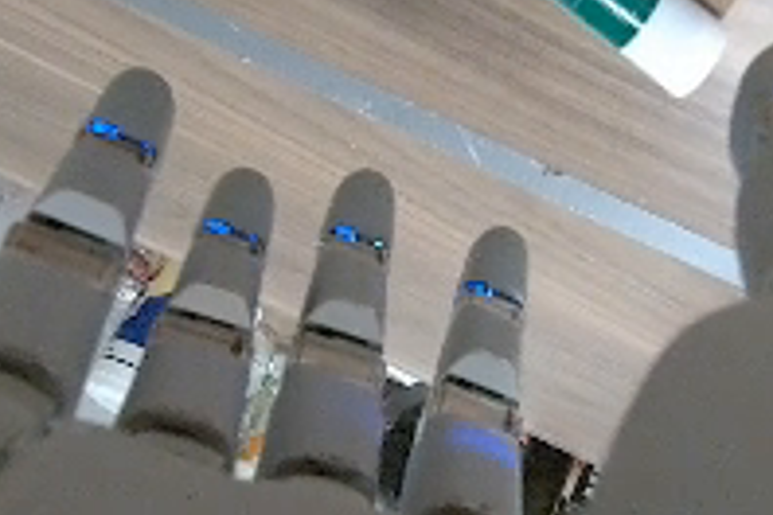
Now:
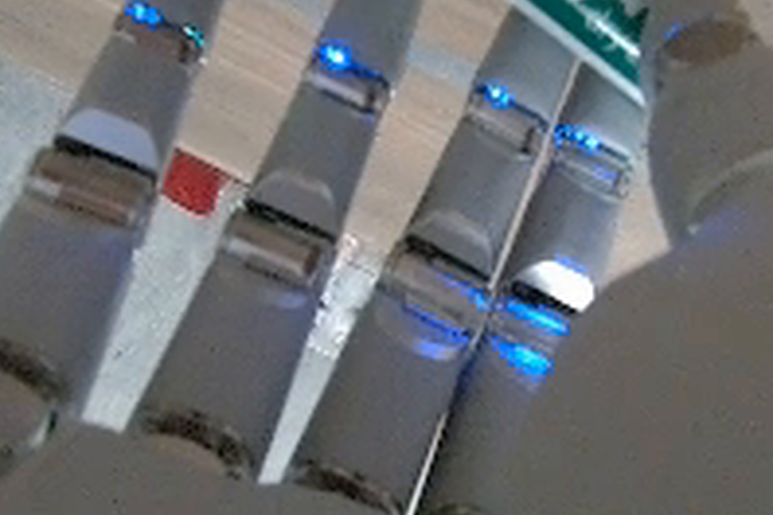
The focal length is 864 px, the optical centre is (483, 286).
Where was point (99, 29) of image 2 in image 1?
[2, 80]
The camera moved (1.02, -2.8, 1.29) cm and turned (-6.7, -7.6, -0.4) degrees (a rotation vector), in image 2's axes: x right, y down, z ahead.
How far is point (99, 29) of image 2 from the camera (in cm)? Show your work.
Same point in image 1: (2, 80)
Lens distortion: small, but non-square pixels can throw off triangulation
Depth ≈ 40.5 cm
